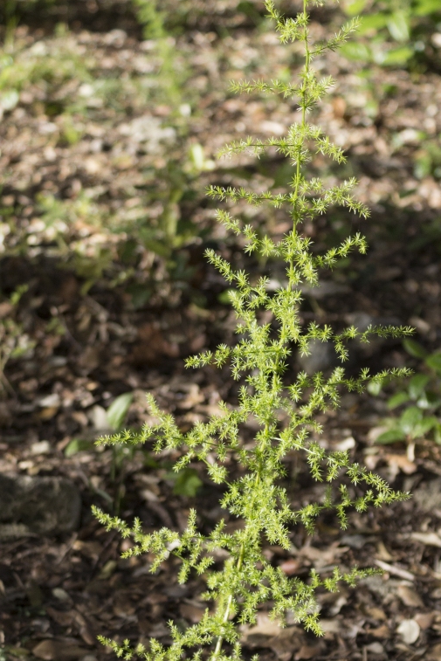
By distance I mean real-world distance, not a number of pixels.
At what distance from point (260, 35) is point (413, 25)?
0.88 meters

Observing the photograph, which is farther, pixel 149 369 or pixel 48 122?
pixel 48 122

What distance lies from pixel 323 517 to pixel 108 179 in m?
2.06

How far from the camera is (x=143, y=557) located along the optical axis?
3048 mm

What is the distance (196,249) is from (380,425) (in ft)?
3.56

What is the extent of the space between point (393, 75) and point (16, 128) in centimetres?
206

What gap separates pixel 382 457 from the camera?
3344 millimetres

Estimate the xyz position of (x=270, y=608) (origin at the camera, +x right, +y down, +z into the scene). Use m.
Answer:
(0.15, 0.83, 2.92)

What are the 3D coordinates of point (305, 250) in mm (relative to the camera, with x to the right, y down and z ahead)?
(164, -154, 1930)

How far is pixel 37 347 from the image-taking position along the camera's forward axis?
3768mm

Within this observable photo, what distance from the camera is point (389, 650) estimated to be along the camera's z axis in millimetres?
2725

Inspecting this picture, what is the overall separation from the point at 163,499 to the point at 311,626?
4.44 feet

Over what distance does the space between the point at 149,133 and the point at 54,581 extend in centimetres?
262

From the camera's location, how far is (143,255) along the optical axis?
161 inches

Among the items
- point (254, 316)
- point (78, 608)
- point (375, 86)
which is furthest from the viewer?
point (375, 86)

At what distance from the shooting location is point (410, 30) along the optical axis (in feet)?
18.2

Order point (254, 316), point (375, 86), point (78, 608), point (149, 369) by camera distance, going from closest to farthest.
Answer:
1. point (254, 316)
2. point (78, 608)
3. point (149, 369)
4. point (375, 86)

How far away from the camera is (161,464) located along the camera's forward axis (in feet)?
10.9

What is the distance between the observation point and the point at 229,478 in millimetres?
3433

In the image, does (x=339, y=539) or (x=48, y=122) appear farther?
(x=48, y=122)

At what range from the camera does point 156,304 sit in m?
3.87

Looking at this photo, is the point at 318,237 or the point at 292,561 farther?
the point at 318,237

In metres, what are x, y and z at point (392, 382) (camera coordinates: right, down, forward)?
(0.64, 0.19, 3.67)
